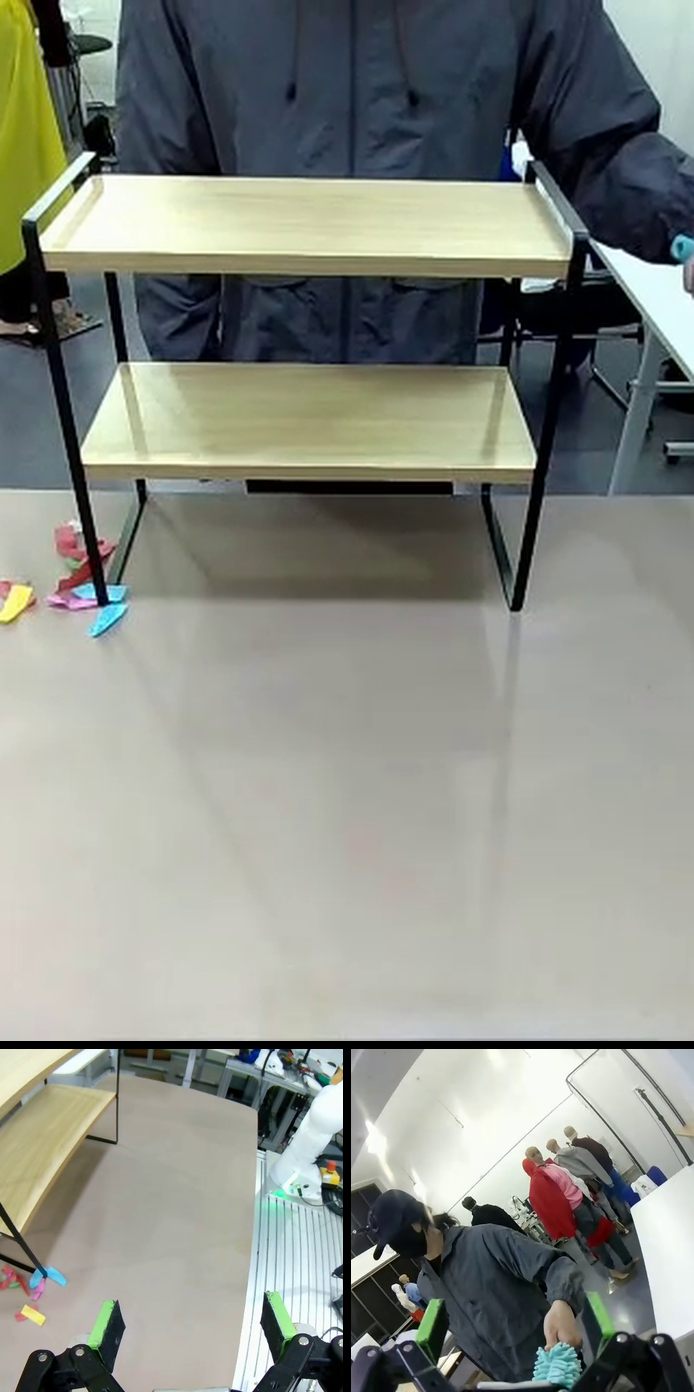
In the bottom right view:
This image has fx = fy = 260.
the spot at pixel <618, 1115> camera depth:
402.5 cm
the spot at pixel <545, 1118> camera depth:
462.9 cm
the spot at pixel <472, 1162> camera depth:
521.0 cm
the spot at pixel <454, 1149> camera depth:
514.3 cm
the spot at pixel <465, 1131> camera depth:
495.4 cm
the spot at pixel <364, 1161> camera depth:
547.4 cm
